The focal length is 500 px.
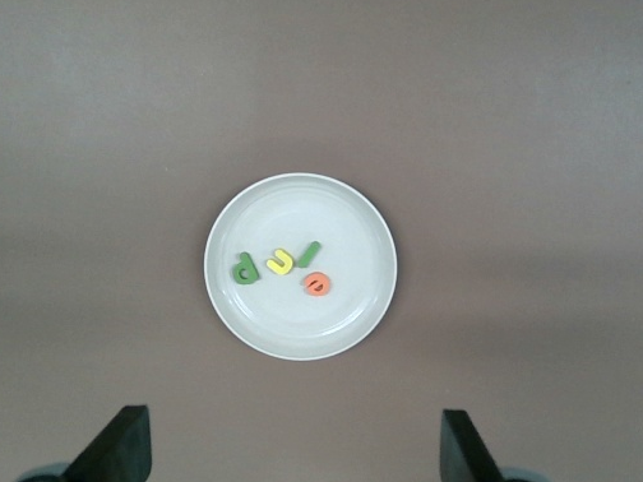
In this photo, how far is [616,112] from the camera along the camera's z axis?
493 mm

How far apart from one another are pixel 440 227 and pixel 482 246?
5.0cm

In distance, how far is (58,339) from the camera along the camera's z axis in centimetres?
56.2

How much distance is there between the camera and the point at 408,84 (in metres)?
0.497

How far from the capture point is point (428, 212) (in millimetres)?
519

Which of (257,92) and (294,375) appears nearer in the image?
(257,92)

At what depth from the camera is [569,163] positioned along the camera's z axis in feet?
1.654

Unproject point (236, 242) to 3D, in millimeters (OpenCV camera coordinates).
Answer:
(-89, 2, 523)

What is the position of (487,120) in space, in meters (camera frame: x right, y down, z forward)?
(0.170, -0.123, 0.500)

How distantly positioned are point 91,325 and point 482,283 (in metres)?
0.437

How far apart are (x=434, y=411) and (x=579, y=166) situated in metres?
0.311

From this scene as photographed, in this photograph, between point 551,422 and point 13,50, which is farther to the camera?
point 551,422

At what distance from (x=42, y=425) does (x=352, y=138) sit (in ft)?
1.607

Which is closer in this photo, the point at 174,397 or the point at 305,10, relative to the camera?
the point at 305,10

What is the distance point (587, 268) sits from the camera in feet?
1.717

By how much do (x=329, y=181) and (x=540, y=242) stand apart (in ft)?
0.770

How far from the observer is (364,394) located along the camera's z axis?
55.9 centimetres

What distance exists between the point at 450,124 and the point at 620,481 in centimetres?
46.2

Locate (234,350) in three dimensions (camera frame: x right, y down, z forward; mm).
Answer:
(-98, 122, 556)

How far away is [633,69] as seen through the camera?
1.592ft

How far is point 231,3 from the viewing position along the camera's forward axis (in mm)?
489
